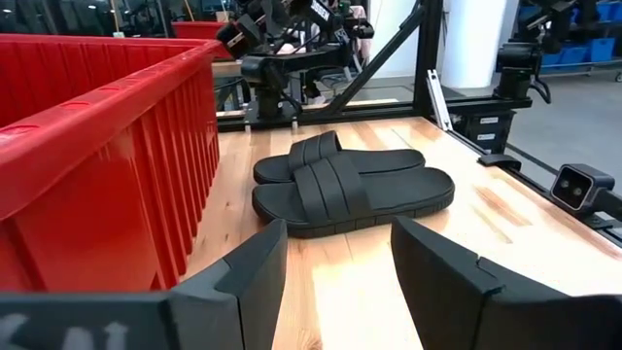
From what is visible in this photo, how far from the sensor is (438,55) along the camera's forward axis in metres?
3.555

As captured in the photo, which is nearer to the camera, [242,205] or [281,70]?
[242,205]

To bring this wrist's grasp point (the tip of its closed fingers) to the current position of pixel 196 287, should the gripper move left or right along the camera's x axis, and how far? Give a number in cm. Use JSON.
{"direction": "left", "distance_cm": 3.3}

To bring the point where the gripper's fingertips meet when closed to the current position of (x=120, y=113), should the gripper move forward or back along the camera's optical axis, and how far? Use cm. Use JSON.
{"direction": "forward", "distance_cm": 3.8}

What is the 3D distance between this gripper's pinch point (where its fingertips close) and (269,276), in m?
0.038

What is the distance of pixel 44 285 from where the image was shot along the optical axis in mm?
111

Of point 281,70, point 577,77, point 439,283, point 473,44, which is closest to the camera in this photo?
point 439,283

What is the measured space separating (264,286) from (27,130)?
90 millimetres

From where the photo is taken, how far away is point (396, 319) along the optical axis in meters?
0.264

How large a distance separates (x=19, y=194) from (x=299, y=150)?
1.274 ft

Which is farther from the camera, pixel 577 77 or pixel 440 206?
pixel 577 77

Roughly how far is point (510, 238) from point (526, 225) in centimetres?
3.9

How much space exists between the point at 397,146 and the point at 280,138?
0.811ft

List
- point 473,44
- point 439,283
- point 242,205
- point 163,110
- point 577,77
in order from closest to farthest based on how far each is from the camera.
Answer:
point 439,283 < point 163,110 < point 242,205 < point 473,44 < point 577,77

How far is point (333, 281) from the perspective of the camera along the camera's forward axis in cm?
30.6

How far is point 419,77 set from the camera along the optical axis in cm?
76.2

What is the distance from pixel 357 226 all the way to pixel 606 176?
29.0 cm

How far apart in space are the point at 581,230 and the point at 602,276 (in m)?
0.075

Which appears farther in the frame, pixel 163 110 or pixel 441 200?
pixel 441 200

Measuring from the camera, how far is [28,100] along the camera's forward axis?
0.487 metres

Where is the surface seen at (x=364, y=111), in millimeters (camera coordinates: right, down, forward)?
(128, -167, 786)

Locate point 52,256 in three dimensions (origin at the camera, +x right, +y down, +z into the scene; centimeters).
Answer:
(-9.7, 2.9, 11.5)

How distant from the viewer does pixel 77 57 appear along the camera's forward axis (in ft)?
1.574

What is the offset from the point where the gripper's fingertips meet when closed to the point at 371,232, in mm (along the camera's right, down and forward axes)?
(58, 45, 262)

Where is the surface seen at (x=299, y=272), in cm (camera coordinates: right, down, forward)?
(-1.4, 9.5, 31.8)

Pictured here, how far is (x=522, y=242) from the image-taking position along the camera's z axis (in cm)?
34.4

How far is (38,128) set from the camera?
99 millimetres
